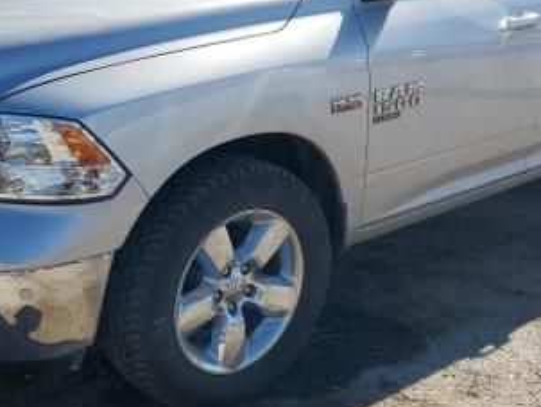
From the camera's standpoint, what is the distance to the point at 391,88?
328 centimetres

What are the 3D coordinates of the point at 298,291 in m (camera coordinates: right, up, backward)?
(0.10, -0.30, -3.25)

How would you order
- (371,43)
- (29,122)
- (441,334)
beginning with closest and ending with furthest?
(29,122) < (371,43) < (441,334)

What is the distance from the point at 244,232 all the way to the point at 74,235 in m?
0.71

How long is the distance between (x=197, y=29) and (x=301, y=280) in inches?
38.1

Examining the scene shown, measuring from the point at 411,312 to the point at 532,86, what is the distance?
109cm

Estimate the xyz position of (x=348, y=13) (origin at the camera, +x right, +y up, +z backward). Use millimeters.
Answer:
(268, 653, -3165)

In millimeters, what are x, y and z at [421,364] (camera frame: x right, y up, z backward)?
(569, -603, -3569)

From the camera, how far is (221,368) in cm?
308

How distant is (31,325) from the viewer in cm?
259

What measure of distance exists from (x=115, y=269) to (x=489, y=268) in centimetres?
233

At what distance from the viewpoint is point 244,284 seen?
309cm

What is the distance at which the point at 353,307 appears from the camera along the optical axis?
404 centimetres

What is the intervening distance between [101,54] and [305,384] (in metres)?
1.45

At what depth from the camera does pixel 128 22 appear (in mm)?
2758

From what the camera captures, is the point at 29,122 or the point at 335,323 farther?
the point at 335,323

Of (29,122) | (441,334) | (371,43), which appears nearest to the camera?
(29,122)

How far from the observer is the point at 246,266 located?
3.08 meters

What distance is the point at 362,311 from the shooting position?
4008 mm

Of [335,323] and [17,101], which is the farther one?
[335,323]

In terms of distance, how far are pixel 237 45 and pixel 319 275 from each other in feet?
2.98

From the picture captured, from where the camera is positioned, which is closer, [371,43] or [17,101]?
[17,101]

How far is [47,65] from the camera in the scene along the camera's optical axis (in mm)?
2561
